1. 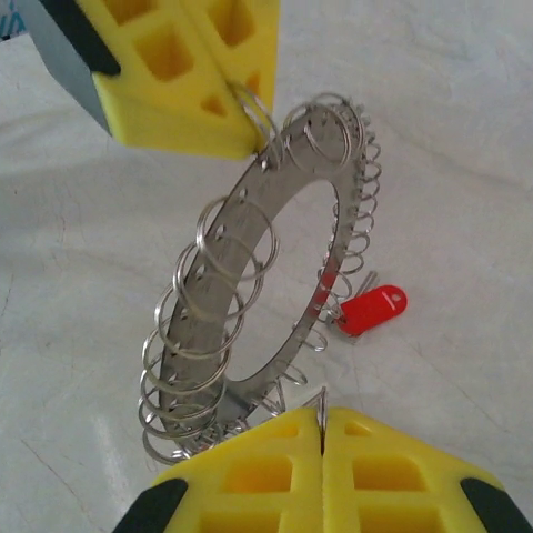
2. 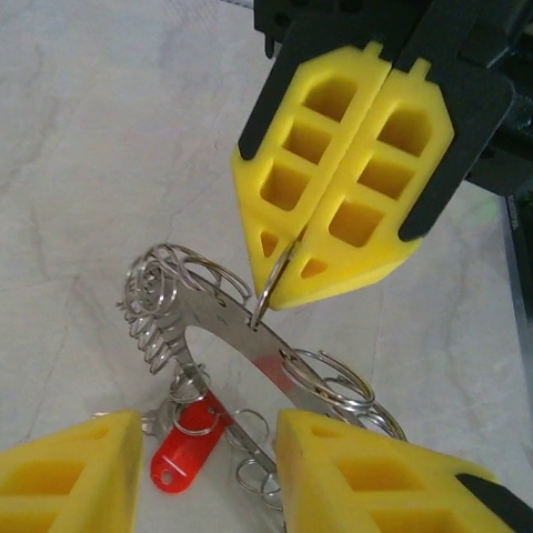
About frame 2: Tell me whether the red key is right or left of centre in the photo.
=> Left.
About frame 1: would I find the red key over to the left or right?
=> Right.
